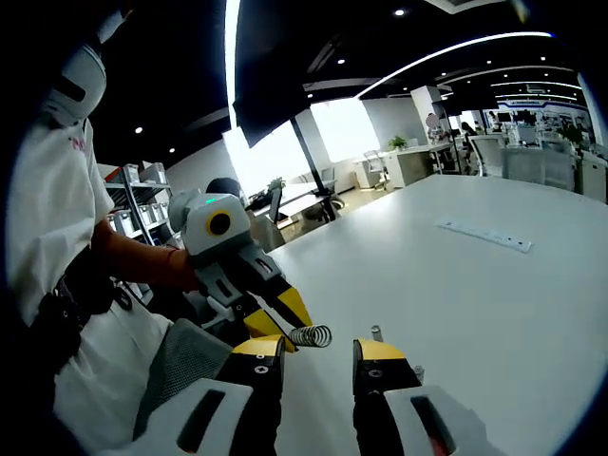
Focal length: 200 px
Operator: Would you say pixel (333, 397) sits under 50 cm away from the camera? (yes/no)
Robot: Yes
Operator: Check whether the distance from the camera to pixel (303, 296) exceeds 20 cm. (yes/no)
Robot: Yes
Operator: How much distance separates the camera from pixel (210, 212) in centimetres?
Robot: 17.5 cm
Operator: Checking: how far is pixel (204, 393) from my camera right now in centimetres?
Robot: 5.0 cm
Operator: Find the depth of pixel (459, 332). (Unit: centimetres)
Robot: 21.4 cm
